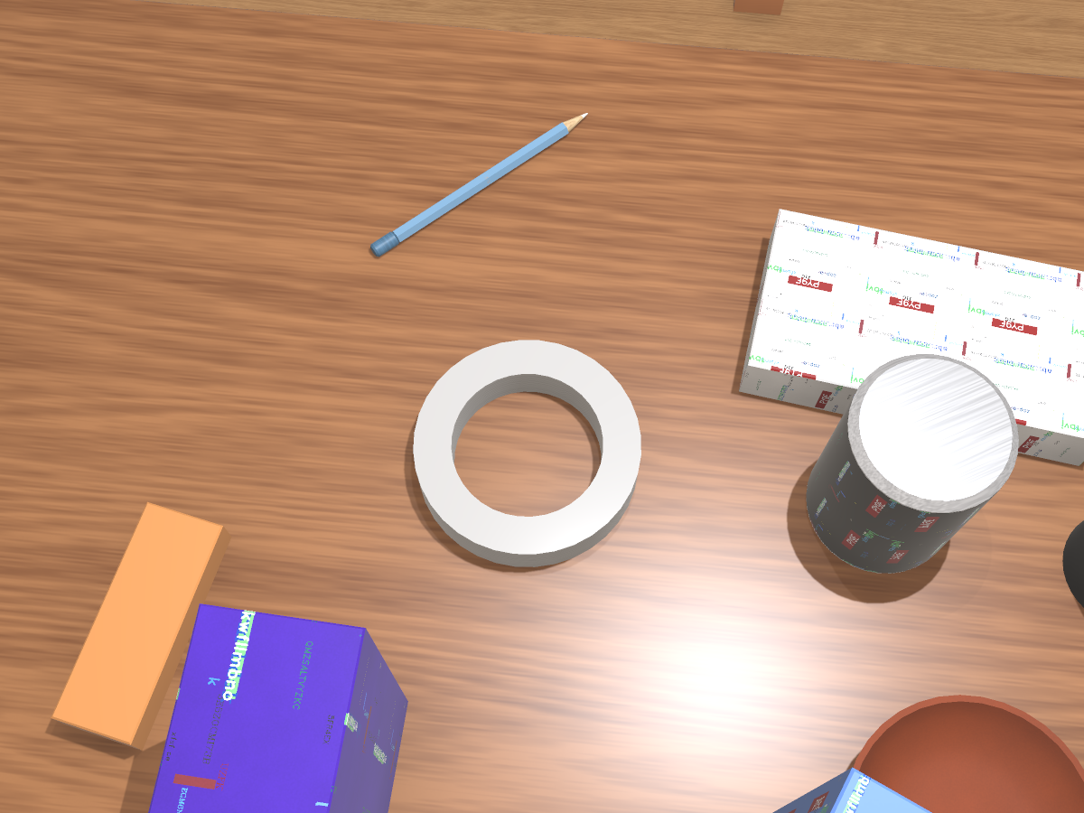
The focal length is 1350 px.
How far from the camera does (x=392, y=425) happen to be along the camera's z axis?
70.2 cm

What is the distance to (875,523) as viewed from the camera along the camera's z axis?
1.994 feet

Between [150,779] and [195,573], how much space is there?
9.8 cm

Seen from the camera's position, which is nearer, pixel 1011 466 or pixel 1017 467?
pixel 1011 466

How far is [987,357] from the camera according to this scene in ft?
2.22

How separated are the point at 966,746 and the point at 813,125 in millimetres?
351

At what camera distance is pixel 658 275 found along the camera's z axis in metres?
0.73

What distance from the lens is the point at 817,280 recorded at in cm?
69.2

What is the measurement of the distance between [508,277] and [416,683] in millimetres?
224

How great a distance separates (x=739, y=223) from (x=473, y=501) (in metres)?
0.22

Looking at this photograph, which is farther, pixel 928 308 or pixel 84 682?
pixel 928 308

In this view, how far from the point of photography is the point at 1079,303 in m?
0.69

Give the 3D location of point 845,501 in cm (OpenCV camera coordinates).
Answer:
(13.9, 4.4, 61.7)

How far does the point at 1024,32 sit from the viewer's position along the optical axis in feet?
6.27

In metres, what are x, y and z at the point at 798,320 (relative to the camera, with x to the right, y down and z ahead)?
(0.131, -0.044, 0.684)

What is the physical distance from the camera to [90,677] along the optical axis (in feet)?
2.08

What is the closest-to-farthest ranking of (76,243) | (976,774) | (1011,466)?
(1011,466) → (976,774) → (76,243)

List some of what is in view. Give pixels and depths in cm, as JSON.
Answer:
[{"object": "can", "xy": [911, 462], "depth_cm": 57.7}, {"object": "block", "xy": [143, 626], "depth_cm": 64.2}]
